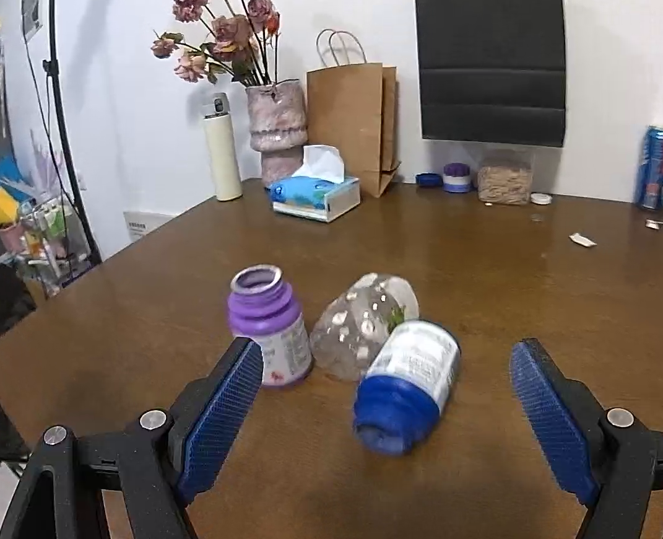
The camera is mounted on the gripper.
For this image, determine the depth of the spot at pixel (x=254, y=14). Measure in centimeters. Return JSON.
Answer: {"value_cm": 58.3}
Where along the depth axis is the spot at pixel (x=353, y=366), counting from the camera in centimeters? Return JSON.
Answer: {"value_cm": 32.4}
Does the spot at pixel (x=368, y=534) or the spot at pixel (x=438, y=152) sit farther from the camera? Return JSON.
Answer: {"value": "spot at pixel (x=438, y=152)"}
The spot at pixel (x=453, y=484) is how far from the camera in centimeters? Return JSON.
Answer: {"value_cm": 22.7}
Any idea how far the spot at pixel (x=353, y=366) is from the spot at pixel (x=438, y=152) in centimeters? Return JSON.
Answer: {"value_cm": 57.1}
Tell me which of the spot at pixel (x=159, y=83) and the spot at pixel (x=255, y=411) sits nearer to the lens. Return JSON.
Answer: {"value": "spot at pixel (x=255, y=411)"}
